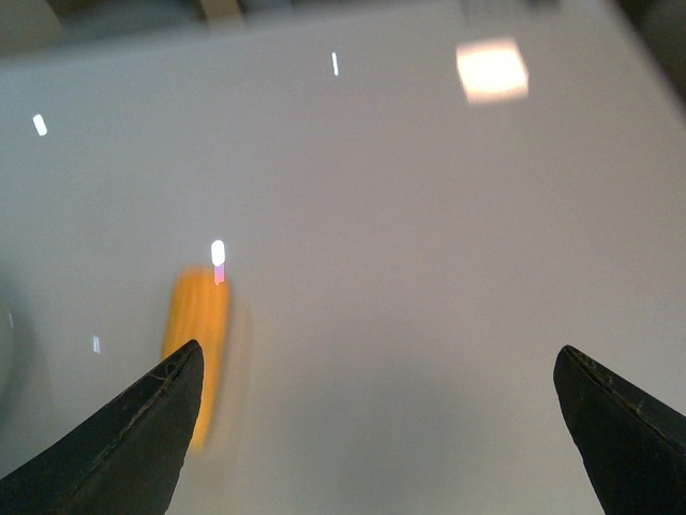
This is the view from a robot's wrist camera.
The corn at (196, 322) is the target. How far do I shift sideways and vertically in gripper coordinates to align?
0.117 m left and 0.126 m down
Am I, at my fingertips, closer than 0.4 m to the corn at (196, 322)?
yep
